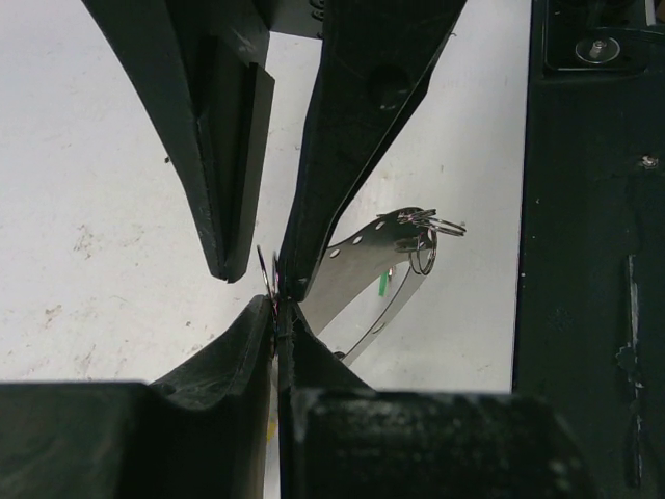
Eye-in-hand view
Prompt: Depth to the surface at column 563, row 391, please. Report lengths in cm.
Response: 27.2 centimetres

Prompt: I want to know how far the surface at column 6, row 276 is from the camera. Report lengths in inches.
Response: 14.9 inches

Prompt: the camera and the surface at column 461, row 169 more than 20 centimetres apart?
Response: yes

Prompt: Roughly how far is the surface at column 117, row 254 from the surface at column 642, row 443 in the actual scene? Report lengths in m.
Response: 0.381 metres

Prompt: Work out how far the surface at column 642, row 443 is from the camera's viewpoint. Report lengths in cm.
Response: 25.3 centimetres

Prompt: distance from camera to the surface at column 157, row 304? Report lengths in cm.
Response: 34.1 centimetres

